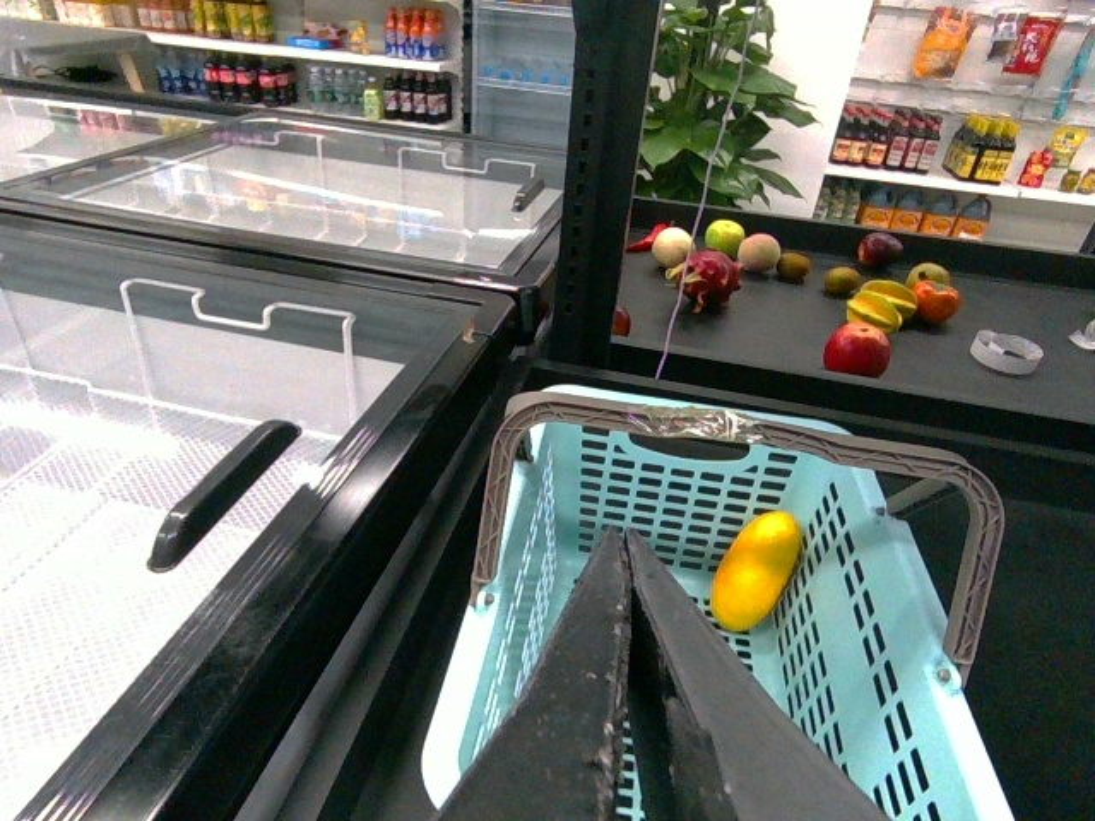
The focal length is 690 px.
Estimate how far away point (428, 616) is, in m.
0.599
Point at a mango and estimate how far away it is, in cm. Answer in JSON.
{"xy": [758, 567], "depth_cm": 60.8}
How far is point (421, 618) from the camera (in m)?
0.587
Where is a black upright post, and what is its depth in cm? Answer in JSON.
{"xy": [604, 173], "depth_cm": 78.7}
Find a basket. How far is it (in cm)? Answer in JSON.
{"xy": [888, 683], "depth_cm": 42.8}
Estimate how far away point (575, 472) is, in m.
0.657
